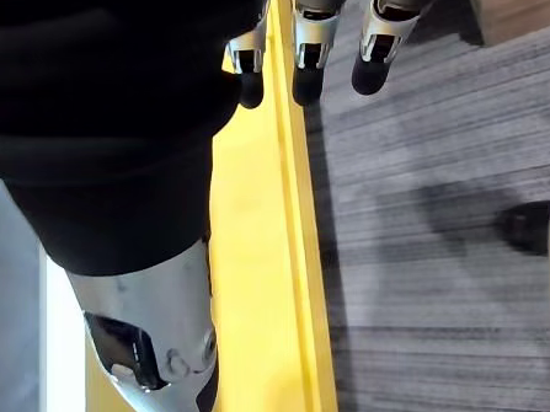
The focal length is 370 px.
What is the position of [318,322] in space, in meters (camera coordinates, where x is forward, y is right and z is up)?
(0.526, 0.059, -0.159)

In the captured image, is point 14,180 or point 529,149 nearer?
point 14,180

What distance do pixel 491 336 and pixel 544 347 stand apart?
5.9cm

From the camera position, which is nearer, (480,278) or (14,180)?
(14,180)

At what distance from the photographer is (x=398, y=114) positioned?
637 mm

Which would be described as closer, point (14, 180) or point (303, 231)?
point (14, 180)

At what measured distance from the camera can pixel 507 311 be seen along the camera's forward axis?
1.771 ft

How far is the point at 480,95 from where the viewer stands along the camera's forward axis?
0.57 meters

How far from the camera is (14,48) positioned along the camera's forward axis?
0.139ft

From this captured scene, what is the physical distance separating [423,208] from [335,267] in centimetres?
17.9

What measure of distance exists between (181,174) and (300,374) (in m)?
0.49

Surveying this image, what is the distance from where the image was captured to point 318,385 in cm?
49.2

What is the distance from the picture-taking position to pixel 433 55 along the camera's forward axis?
24.17 inches

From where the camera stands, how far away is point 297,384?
49.3 centimetres

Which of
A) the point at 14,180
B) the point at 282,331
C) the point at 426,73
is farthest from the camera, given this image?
the point at 426,73

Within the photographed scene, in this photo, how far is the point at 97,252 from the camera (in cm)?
6.0

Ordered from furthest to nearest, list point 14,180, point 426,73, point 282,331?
1. point 426,73
2. point 282,331
3. point 14,180

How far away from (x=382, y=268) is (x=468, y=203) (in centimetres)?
16.5

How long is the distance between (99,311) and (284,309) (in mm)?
461

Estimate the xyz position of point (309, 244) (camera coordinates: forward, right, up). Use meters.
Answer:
(0.545, 0.050, -0.054)

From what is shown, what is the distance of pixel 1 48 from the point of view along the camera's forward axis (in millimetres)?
42

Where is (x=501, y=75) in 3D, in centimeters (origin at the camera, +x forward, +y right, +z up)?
(56.2, 33.5, 19.5)
